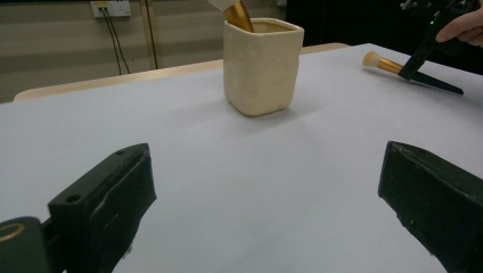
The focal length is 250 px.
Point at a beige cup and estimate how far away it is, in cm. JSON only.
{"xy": [261, 65], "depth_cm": 28.6}
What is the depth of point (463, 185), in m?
0.06
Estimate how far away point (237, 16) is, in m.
0.30
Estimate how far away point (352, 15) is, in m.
1.24
